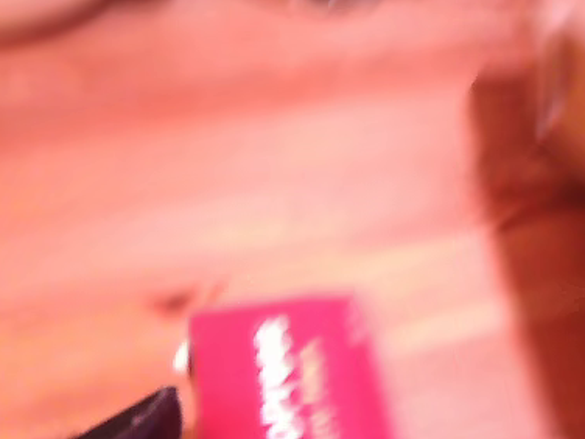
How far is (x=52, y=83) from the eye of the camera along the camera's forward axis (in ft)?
0.978

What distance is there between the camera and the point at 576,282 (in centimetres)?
21.0

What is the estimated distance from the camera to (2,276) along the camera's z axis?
0.751 feet

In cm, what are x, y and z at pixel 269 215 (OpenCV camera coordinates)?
(-0.8, -0.1, 23.9)

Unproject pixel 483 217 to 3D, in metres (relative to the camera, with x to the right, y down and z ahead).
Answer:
(0.064, -0.001, 0.231)

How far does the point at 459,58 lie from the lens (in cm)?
29.3

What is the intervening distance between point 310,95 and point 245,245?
8.1 cm

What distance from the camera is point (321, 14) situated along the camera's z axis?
12.70 inches

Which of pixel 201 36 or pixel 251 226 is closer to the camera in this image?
pixel 251 226

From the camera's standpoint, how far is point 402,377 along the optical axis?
0.630ft

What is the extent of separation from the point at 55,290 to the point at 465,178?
0.140m

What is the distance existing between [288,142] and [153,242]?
0.210ft

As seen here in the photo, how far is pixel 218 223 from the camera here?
0.238m

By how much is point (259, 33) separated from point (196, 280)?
0.138 m

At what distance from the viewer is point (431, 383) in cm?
19.0

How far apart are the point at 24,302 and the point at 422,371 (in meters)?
0.122

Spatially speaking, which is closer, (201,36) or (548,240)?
(548,240)

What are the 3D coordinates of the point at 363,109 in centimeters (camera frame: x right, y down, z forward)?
(2.8, -4.3, 27.5)

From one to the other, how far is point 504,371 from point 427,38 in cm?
16.7

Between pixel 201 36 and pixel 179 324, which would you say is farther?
pixel 201 36

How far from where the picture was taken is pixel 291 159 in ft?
0.846
